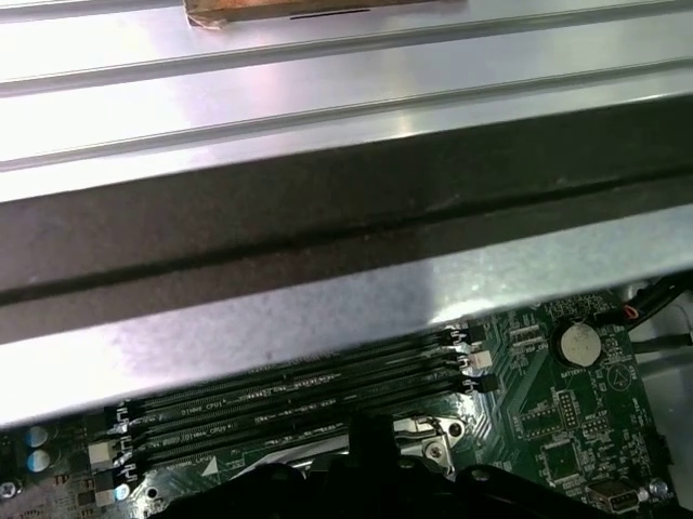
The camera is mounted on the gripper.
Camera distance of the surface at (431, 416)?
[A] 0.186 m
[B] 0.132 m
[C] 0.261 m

[A] 0.186 m

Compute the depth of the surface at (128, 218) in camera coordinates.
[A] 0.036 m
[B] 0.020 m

[A] 0.036 m

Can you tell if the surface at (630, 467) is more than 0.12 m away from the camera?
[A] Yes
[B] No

[A] Yes

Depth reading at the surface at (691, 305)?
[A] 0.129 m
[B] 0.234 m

[B] 0.234 m

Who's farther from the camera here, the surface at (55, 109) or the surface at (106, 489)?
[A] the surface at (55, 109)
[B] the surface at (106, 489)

[A] the surface at (55, 109)

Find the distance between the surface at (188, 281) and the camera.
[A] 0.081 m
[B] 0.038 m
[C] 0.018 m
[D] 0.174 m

[B] 0.038 m

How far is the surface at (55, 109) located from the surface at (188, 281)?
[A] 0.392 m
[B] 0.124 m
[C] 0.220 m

[C] 0.220 m

